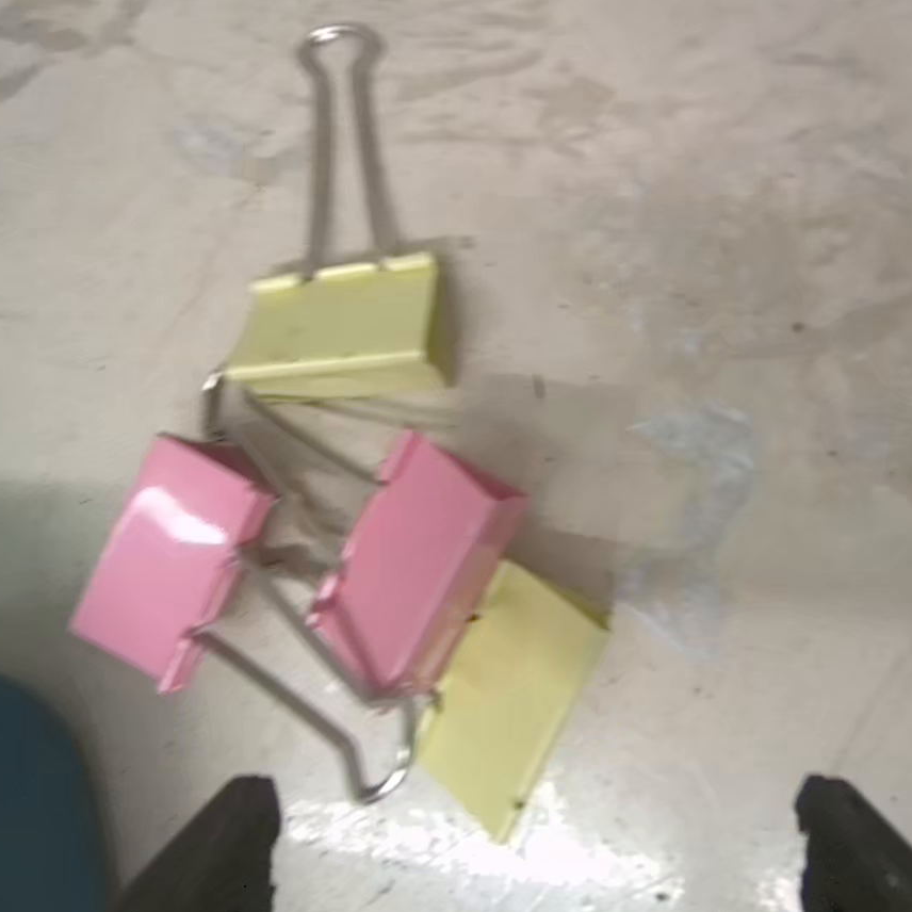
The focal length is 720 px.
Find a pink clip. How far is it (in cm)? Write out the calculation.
Location: (168, 568)
Edge pixels: (112, 530), (232, 587)
Size in pixels = √((232 - 112)² + (587 - 530)²) = 133 px
Physical size ≈ 3.3 cm
Depth = focal length × physical size / size in pixels = 720 × 3.3 / 133 = 17.9 cm
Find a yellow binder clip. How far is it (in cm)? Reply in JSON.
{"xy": [346, 332], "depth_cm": 17.9}
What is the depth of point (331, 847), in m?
0.189
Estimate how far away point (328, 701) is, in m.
0.192
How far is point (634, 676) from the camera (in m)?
0.184
